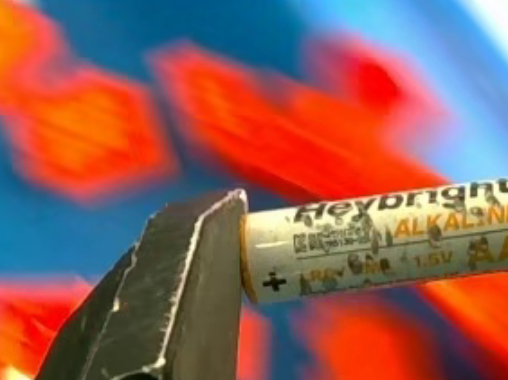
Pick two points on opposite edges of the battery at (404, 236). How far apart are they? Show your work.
True size ≈ 1.3 cm
Edge pixels: (398, 191), (410, 280)
Size in the image = sqrt((410 - 398)^2 + (280 - 191)^2) = 90 px
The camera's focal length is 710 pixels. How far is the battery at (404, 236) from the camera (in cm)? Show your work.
Distance from the camera = focal length * true size / size in the image = 710 * 1.3 / 90 = 10.3 cm
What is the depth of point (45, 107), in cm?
21.0
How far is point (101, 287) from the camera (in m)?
0.074
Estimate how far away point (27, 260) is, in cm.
19.1
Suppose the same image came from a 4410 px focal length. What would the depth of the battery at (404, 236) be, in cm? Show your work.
Distance from the camera = focal length * true size / size in the image = 4410 * 1.3 / 90 = 63.7 cm
